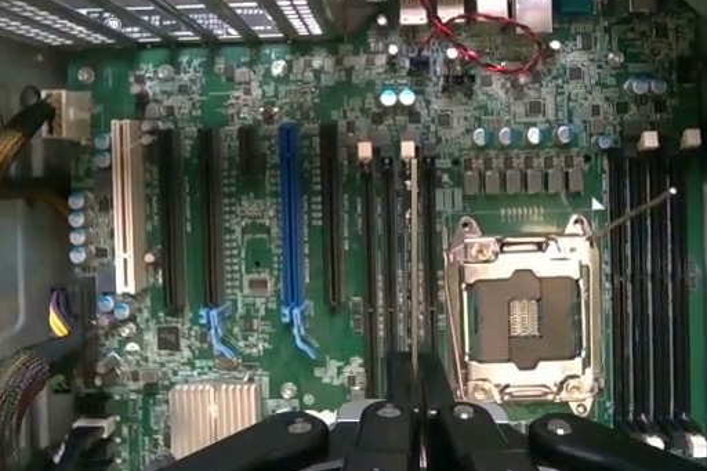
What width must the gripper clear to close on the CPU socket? Looks like 76 mm.
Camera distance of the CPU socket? About 274 mm from the camera.
